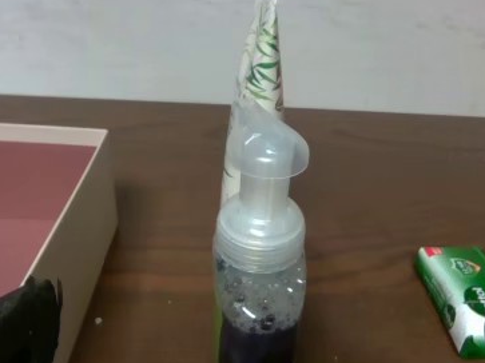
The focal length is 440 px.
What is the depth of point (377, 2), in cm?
55.2
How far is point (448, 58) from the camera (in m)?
0.60
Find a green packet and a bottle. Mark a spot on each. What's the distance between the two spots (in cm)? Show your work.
Green packet: at (457, 272), depth ~ 32.0 cm
Bottle: at (258, 240), depth ~ 18.4 cm
Difference in the image plane ~ 15.2 cm
Depth difference = 32.0 - 18.4 = 13.6 cm
Straight-line distance = sqrt(difference in the image plane**2 + depth difference**2) = sqrt(15.2**2 + 13.6**2) = 20.4 cm
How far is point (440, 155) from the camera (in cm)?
53.9
